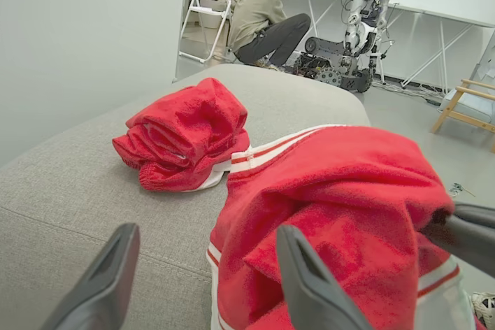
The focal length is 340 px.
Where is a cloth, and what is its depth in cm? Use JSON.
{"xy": [186, 134], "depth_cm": 33.4}
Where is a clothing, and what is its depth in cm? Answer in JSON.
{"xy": [276, 40], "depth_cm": 259.2}
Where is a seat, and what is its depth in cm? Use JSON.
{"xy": [478, 108], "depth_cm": 202.4}
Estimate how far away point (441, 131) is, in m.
2.271
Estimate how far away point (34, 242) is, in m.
0.358
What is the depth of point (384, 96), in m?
2.955
